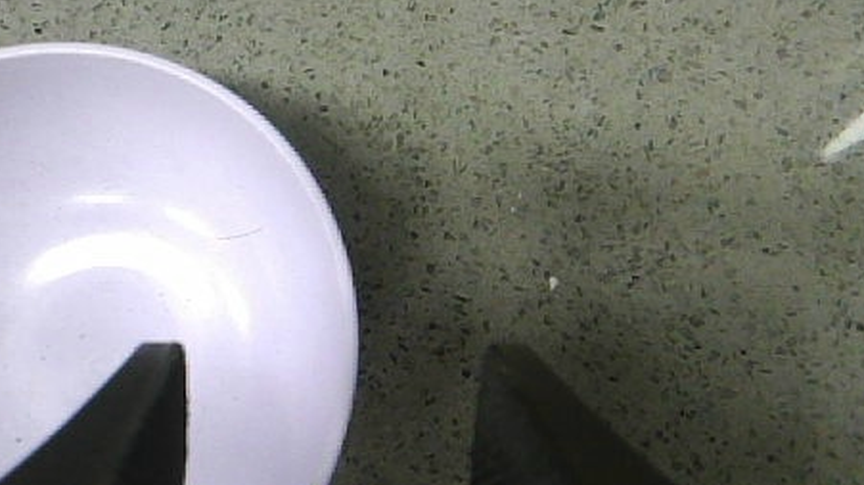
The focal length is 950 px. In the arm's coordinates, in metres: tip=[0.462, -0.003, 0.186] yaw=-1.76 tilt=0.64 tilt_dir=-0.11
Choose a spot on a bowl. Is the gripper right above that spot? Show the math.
Bowl: pixel (41, 207)
Going straight down, the gripper lands at: (349, 424)
Offset right in the image ≈ -0.081 m
Offset up in the image ≈ 0.054 m
Image right, in the arm's axes = (cos(yaw), sin(yaw)) = (cos(-1.76), sin(-1.76)) = (-0.188, -0.982)
Image up, in the arm's axes = (-sin(yaw), cos(yaw)) = (0.982, -0.188)
Move = offset right × image right + offset up × image up = -0.081 × (-0.188, -0.982) + 0.054 × (0.982, -0.188) = (0.068, 0.069) m
Target = tip + move = (0.462, -0.003) + (0.068, 0.069) = (0.530, 0.066) m
Distance to move = √(0.068² + 0.069²) = 0.097 m
Lined up (within 0.02 m)? 0.097 ≥ 0.02, so no
